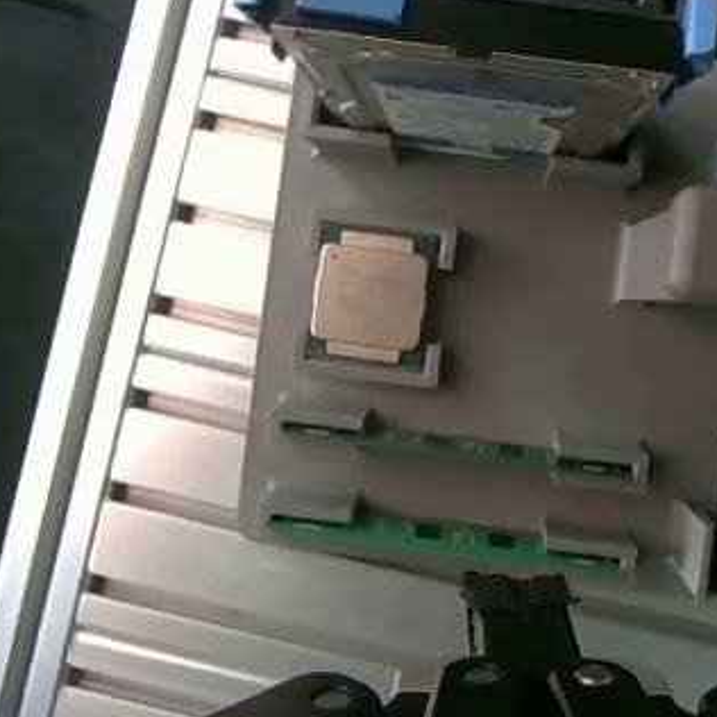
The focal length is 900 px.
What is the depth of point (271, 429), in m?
0.342
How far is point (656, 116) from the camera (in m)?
0.367
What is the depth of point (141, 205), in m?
0.382
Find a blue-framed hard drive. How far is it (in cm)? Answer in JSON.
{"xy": [441, 53], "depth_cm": 22.3}
